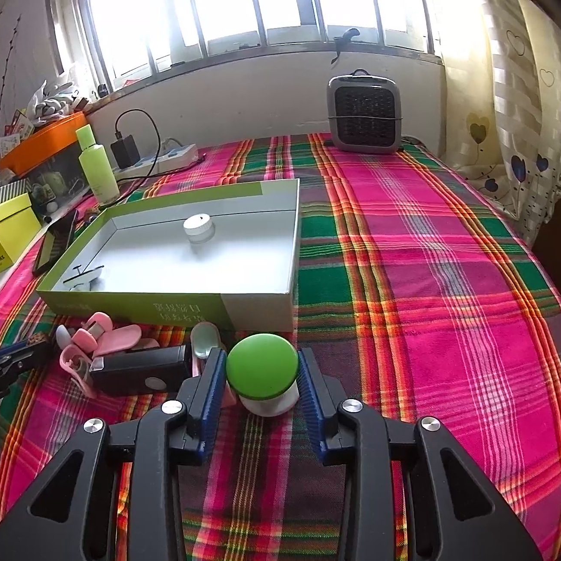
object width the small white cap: 0.026 meters
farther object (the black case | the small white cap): the small white cap
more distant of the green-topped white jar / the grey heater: the grey heater
